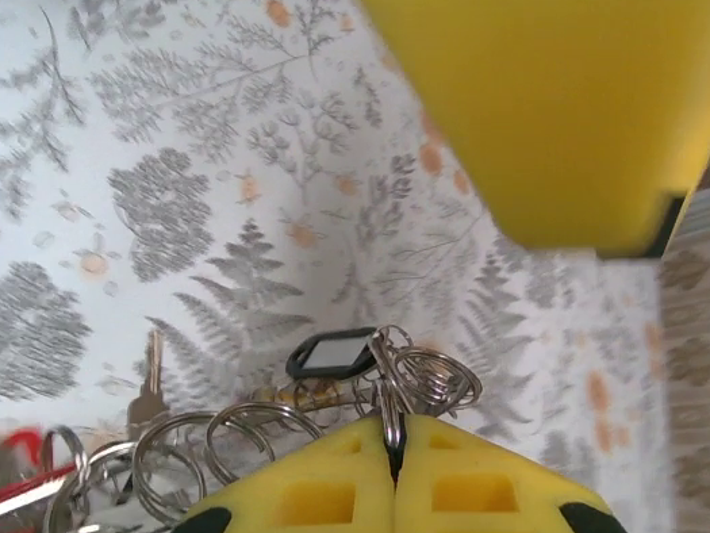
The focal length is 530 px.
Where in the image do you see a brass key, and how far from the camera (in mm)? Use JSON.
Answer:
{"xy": [150, 387], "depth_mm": 252}

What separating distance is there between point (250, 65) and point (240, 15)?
0.123 ft

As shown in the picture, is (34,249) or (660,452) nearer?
(34,249)

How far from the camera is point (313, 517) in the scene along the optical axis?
0.075 meters

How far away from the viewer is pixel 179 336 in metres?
0.266

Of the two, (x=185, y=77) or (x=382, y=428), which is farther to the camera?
(x=185, y=77)

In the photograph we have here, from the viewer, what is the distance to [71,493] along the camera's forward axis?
0.725ft

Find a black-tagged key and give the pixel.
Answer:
(332, 353)

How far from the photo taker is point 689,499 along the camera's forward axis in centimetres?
57.7

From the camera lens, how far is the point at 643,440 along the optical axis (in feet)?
1.785

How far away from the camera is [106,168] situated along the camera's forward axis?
0.871 feet

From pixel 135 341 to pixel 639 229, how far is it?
0.243 m

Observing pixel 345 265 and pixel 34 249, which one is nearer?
pixel 34 249

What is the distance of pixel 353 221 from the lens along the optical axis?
0.364 metres

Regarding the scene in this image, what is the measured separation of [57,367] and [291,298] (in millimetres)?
124

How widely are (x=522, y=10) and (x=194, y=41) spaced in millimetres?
320

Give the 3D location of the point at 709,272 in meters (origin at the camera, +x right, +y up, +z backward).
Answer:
(0.486, -0.009, -0.692)

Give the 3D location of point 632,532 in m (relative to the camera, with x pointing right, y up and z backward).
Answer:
(0.258, -0.247, -0.483)

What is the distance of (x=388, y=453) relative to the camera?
0.078 m
